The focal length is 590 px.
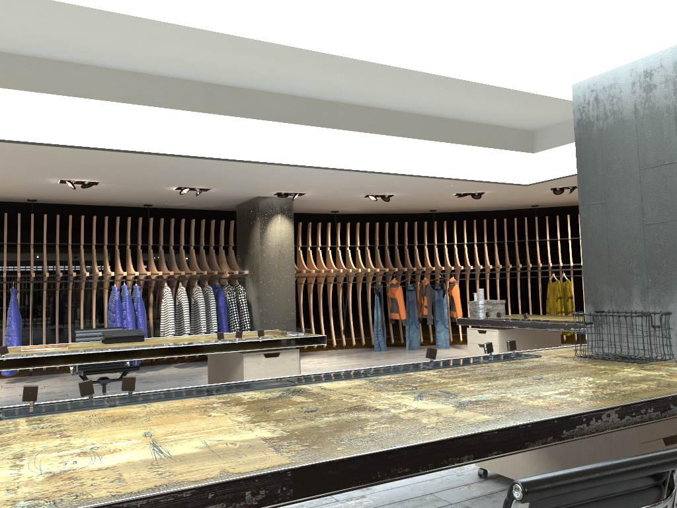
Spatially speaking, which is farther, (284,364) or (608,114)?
(284,364)

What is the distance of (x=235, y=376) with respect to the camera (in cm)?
558

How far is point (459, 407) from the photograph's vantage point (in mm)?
2224

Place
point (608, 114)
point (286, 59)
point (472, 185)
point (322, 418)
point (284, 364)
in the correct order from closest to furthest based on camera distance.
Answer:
1. point (322, 418)
2. point (608, 114)
3. point (286, 59)
4. point (284, 364)
5. point (472, 185)

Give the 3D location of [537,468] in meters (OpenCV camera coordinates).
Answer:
(1.11, 1.26, 3.28)

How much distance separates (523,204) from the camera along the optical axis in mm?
11816

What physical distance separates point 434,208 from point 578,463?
9.22 m

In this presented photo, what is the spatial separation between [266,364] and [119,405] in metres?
3.12

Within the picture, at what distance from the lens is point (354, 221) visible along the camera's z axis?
15.2 metres

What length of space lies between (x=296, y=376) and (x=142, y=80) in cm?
244

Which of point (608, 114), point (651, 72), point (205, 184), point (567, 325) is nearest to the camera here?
point (651, 72)

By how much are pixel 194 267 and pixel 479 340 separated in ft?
17.3

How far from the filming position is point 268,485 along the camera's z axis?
1466mm

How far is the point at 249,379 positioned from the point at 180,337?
100cm

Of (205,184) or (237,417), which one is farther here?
(205,184)

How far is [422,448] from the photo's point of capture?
1703 mm

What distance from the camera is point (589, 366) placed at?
3176mm

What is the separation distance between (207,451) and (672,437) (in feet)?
8.69

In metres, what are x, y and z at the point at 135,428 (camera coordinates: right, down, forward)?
(-0.70, 0.64, 2.03)

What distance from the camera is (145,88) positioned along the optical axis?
4.16m

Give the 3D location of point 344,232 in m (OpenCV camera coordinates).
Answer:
(0.19, -0.35, 17.98)

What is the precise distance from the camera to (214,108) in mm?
4402
